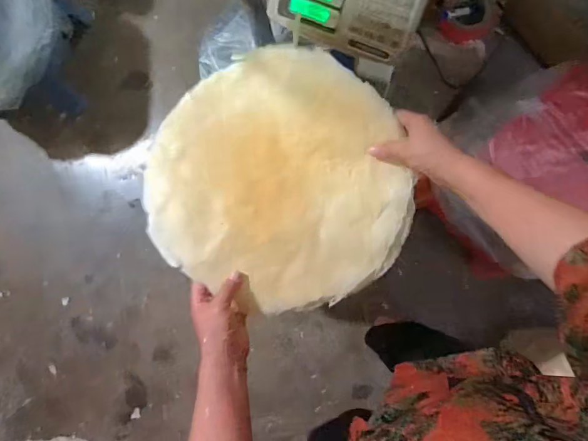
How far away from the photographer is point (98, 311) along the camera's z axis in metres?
1.34

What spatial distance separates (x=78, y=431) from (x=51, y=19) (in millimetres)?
1224

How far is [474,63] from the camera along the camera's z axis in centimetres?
95.3

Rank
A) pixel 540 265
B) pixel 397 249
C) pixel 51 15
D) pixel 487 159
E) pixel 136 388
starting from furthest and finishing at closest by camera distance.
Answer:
pixel 136 388
pixel 51 15
pixel 487 159
pixel 397 249
pixel 540 265

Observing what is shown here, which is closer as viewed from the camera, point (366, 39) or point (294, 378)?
point (366, 39)

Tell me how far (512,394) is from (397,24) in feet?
1.81

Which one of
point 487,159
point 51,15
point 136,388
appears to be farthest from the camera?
point 136,388

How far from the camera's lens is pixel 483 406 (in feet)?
1.05

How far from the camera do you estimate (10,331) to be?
4.480ft

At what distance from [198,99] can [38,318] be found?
1103 millimetres

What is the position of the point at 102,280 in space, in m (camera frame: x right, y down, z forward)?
(-0.610, 0.192, 1.345)

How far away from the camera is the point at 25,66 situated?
1107mm

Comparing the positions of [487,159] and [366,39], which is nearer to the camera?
[366,39]

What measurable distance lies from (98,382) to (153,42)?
111.1 centimetres

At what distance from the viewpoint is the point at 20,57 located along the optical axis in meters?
1.09

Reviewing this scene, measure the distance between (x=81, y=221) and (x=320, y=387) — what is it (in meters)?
0.92

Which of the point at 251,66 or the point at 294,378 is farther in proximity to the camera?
the point at 294,378

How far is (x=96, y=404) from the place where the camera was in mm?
1324

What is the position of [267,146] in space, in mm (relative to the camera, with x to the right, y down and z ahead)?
(-38, -107, 617)

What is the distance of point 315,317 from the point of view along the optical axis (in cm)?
130.4

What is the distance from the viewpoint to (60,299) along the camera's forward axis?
133.8 cm

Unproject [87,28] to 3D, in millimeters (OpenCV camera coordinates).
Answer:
(-674, -626, 1379)

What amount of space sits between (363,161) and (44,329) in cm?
124.9
